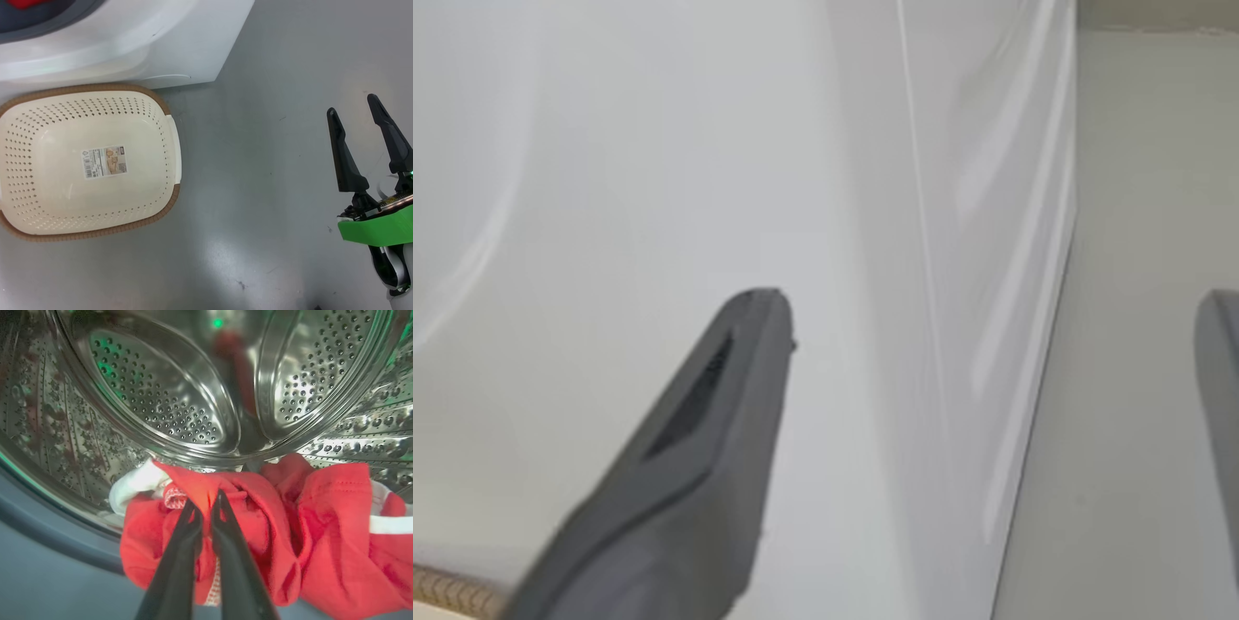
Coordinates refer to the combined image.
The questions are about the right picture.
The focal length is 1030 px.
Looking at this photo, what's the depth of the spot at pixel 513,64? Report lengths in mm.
254 millimetres
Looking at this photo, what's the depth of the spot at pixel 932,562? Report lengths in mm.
357 millimetres
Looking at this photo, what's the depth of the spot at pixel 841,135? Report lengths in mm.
228 millimetres
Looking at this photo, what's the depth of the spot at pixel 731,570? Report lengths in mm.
89 millimetres
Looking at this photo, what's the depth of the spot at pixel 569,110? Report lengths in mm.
245 millimetres
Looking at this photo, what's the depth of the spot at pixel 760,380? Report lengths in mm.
94 millimetres
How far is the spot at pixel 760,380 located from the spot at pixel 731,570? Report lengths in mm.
16 millimetres
